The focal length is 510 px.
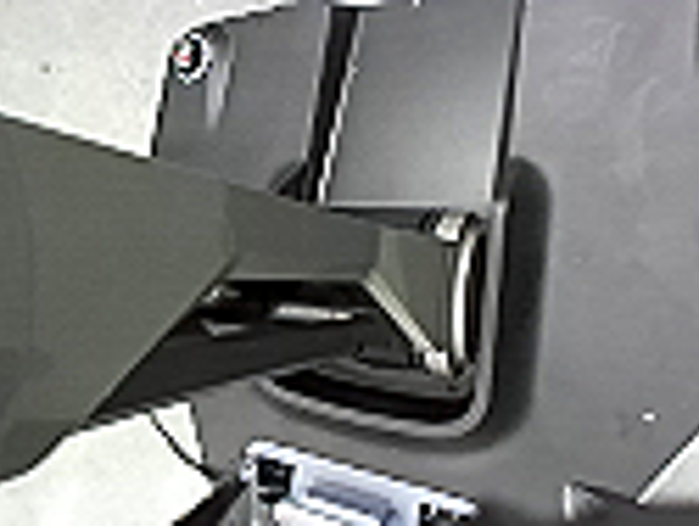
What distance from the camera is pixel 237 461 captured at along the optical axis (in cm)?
49.2

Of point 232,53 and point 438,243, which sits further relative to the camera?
point 232,53

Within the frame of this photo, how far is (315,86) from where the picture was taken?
1.733 feet

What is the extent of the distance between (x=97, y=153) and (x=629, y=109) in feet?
1.26

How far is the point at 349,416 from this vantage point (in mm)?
411

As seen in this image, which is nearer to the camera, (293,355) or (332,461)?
(293,355)

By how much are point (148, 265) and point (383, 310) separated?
18.2 cm

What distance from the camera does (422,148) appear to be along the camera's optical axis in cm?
49.5

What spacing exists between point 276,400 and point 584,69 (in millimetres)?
390

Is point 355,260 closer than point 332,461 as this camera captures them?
Yes

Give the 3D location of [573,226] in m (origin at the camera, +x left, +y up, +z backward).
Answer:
(-0.168, 0.027, -0.381)

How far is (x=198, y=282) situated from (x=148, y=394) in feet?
0.12

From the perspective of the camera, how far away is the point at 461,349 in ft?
1.12

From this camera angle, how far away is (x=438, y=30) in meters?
0.53

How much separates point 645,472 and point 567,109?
271 mm

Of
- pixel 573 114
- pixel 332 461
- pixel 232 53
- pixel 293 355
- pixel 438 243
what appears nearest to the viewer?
pixel 293 355

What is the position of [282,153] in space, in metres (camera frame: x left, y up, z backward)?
(0.070, 0.115, -0.531)

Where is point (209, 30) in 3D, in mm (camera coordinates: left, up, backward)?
(164, 274, -593)

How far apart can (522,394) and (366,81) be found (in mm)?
358

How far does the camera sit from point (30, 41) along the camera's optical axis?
1049 millimetres

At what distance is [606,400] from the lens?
355 mm

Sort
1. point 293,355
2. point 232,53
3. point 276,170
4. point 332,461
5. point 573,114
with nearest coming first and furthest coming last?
point 293,355 → point 573,114 → point 332,461 → point 276,170 → point 232,53

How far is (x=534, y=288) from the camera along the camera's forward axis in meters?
0.38
